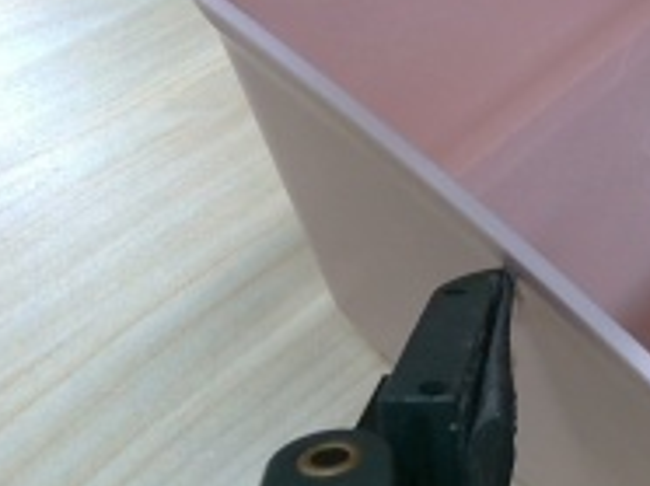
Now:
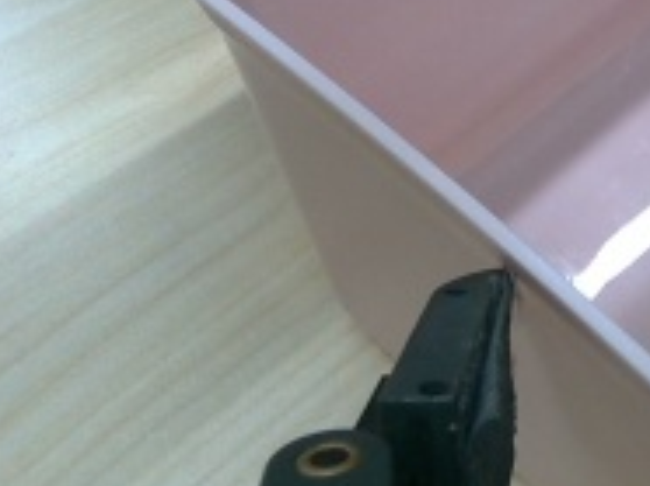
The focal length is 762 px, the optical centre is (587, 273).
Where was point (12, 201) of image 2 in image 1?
[57, 216]
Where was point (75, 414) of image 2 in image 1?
[121, 434]
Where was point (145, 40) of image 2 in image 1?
[187, 54]
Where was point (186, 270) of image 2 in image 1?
[231, 289]
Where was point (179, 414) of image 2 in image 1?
[225, 435]
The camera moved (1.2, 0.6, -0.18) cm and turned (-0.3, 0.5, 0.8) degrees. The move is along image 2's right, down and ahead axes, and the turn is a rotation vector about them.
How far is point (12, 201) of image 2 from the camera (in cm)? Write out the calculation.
Same point in image 1: (57, 216)
Lens distortion: too large to triangulate
Depth: about 23.7 cm
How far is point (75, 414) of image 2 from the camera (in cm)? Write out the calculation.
Same point in image 1: (121, 434)
Lens distortion: small
Without the rotation = (121, 434) rotated by (0.3, -0.5, -0.8) degrees = (115, 437)
Shift in x = 115 - 75 = 40 px
Pixels from centre = 115 - 587 = -472 px
Depth = (focal length * move right - pixels from centre * move ahead) / shift = (762 * 1.2 - (-472) * (-0.18)) / 40 = (914.4 - 84.96) / 40 = 829.44 / 40 = 20.7 cm
